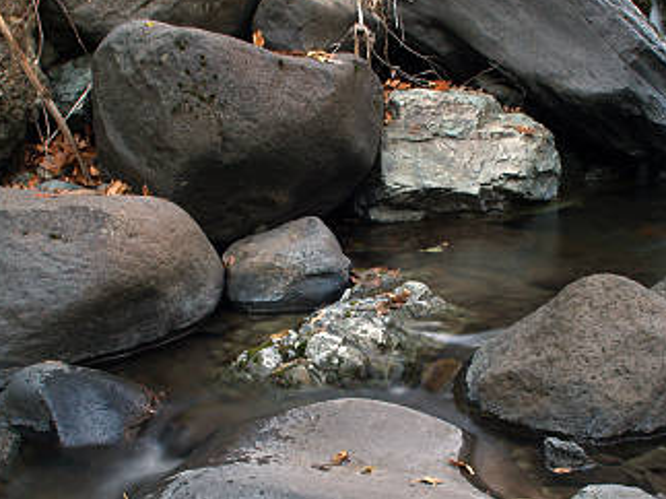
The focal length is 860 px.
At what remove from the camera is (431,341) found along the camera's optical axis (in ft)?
16.6

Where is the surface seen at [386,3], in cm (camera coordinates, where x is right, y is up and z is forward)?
(52, 235, 852)

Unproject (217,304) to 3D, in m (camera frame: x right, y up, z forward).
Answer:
(-0.75, -0.36, 5.60)

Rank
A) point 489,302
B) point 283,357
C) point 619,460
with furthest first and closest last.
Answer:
1. point 489,302
2. point 283,357
3. point 619,460

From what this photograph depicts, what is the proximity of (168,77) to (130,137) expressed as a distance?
519mm

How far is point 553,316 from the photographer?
14.0ft

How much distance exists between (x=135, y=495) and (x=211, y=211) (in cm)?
302

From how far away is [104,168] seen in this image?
6484 millimetres

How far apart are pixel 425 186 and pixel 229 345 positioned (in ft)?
10.0

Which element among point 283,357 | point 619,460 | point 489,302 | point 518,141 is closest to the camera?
point 619,460

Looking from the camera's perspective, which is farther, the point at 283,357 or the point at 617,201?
the point at 617,201

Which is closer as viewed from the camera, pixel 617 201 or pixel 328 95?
pixel 328 95

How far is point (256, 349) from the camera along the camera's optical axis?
191 inches

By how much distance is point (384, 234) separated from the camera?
23.9 ft

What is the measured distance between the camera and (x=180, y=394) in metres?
4.55

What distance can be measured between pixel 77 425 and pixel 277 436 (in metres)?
1.03

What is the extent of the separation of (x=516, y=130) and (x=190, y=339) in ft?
13.8

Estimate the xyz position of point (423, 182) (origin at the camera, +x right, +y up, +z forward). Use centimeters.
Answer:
(79, 57, 758)

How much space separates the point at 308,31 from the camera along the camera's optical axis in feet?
25.5

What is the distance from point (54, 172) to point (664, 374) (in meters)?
4.81

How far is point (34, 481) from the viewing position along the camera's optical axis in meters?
3.72

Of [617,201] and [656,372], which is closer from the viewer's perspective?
[656,372]

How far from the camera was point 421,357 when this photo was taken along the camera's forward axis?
4857mm
